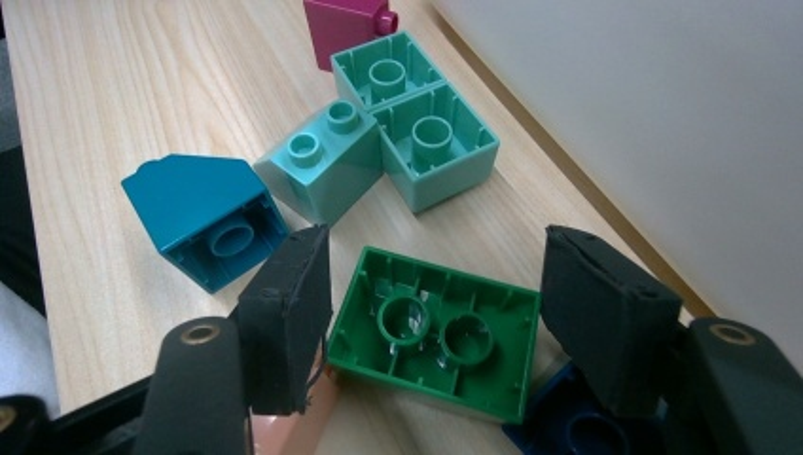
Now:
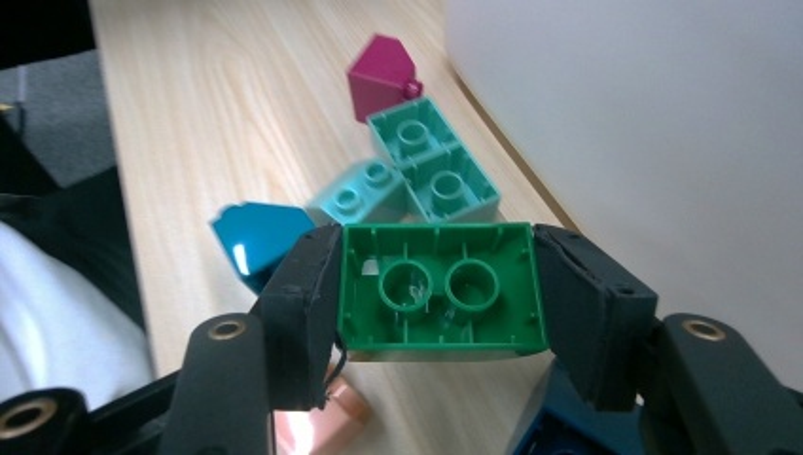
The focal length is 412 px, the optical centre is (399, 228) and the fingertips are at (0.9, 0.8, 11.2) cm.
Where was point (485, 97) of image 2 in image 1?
[474, 32]
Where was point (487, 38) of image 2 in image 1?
out of view
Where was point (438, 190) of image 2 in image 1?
[420, 138]
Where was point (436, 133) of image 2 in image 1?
[416, 73]
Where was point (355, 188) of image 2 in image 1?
[314, 133]
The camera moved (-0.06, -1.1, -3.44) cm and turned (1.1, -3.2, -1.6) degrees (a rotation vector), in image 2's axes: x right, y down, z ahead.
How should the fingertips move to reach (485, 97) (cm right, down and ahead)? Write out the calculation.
Same point in image 1: (474, 32)
Lens distortion: small
With the camera's turn undone = (474, 32) rotated by (-1.1, 3.2, 1.6) degrees = (503, 42)
Shift in y = 42 - 97 = -55 px
Pixels from centre = 42 - 228 = -186 px
Depth = (focal length * move down - pixels from centre * move ahead) / shift = (412 * (-1.1) - (-186) * (-3.44)) / (-55) = (-453.2 - 639.84) / (-55) = -1093.04 / (-55) = 19.9 cm
Right of the camera = (x - centre x) * depth / focal length = (485 - 399) * 19.9 / 412 = 4.2 cm
Down from the camera = (y - centre y) * depth / focal length = (97 - 228) * 19.9 / 412 = -6.3 cm
From the fingertips = (right, down, depth) - fingertips = (4.2, -6.3, 19.9) - (0.9, 0.8, 11.2) = (3.3, -7.1, 8.7) cm
Between the fingers? no
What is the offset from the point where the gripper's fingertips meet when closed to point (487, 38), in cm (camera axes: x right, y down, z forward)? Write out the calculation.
Same point in image 1: out of view, so can't triangulate
Depth: about 17.3 cm
Right of the camera = (x - centre x) * depth / focal length = (487 - 399) * 17.3 / 412 = 3.7 cm
Down from the camera = (y - centre y) * depth / focal length = (38 - 228) * 17.3 / 412 = -8.0 cm
From the fingertips = (right, down, depth) - fingertips = (3.7, -8.0, 17.3) - (0.9, 0.8, 11.2) = (2.8, -8.8, 6.1) cm
Between the fingers? no
